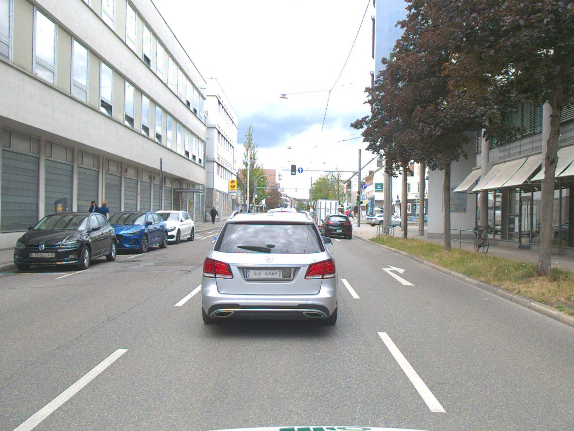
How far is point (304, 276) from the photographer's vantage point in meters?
6.96

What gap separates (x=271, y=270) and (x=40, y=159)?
18.0 metres

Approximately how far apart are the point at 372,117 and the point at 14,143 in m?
18.1

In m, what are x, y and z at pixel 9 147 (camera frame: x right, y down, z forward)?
(-9.41, -2.21, 19.76)

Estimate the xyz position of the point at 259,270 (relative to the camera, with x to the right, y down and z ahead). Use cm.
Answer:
(-34, 64, 699)

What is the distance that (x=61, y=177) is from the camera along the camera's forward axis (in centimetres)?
2431

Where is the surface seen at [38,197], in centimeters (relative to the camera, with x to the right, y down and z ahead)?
(-943, -64, 2210)

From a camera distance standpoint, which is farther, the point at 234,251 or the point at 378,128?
the point at 378,128

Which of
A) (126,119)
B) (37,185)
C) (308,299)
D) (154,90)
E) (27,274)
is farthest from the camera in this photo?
(154,90)

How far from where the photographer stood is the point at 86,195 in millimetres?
27253

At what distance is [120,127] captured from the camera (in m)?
28.9

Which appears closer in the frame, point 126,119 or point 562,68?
point 562,68

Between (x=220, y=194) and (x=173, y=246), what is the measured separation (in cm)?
4454

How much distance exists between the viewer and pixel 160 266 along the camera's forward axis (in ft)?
52.5

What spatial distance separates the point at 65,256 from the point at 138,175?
22330mm

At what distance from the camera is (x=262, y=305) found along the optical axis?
267 inches

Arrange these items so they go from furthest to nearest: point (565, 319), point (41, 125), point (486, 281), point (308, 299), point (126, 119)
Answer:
1. point (126, 119)
2. point (41, 125)
3. point (486, 281)
4. point (565, 319)
5. point (308, 299)

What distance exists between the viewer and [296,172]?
60462 millimetres

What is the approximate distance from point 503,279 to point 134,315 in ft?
27.3

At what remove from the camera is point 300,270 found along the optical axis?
6964mm

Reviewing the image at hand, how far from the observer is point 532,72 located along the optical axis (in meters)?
13.0

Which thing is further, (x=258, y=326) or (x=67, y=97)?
(x=67, y=97)

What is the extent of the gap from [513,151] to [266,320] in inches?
938
